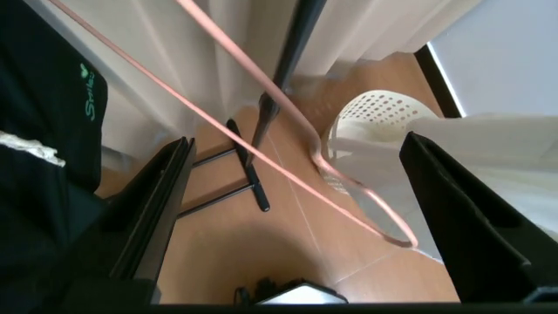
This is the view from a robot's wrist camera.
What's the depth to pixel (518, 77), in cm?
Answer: 102
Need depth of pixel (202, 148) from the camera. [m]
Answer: 1.18
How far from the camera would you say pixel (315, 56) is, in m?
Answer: 0.96
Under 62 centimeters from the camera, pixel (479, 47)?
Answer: No
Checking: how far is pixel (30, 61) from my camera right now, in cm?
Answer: 36
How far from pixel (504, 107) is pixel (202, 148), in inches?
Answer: 48
